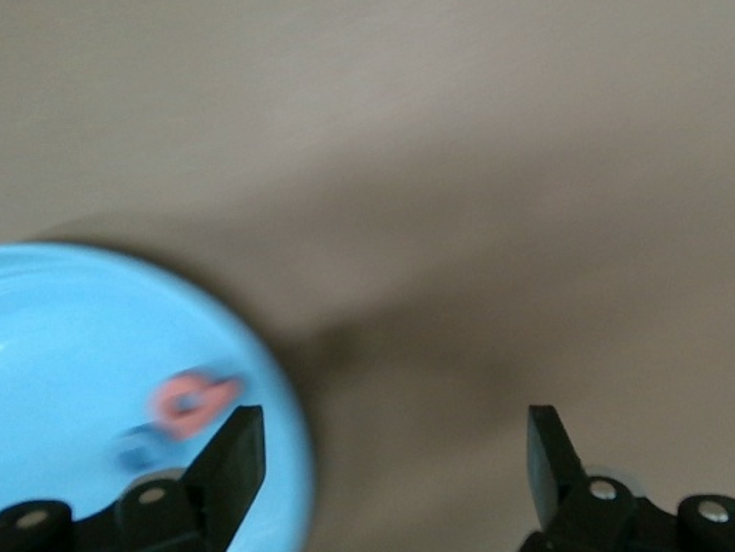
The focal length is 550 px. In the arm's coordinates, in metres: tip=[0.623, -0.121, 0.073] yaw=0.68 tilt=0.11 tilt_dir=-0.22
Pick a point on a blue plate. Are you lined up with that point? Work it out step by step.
Blue plate: at (57, 339)
Spot straight below the gripper: (394, 324)
Offset right in the picture ≈ -0.138 m
Offset up in the picture ≈ 0.004 m
Picture right, in the arm's axes = (cos(yaw), sin(yaw)) = (cos(0.68), sin(0.68)) = (0.778, 0.629)
Picture up, in the arm's axes = (-sin(yaw), cos(yaw)) = (-0.629, 0.778)
Move = offset right × picture right + offset up × picture up = -0.138 × (0.778, 0.629) + 0.004 × (-0.629, 0.778) = (-0.110, -0.084) m
New position = tip + move = (0.623, -0.121) + (-0.110, -0.084) = (0.513, -0.205) m
Distance to move = √((-0.110)² + (-0.084)²) = 0.138 m
Lined up (within 0.02 m)? 0.138 ≥ 0.02, so no
